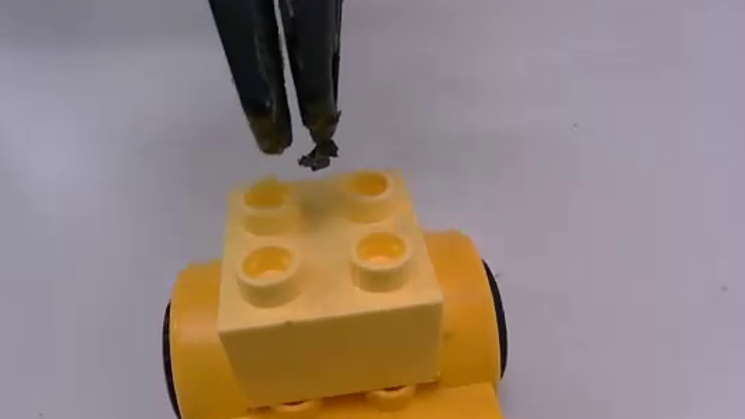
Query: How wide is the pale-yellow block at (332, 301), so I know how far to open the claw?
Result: 3.4cm
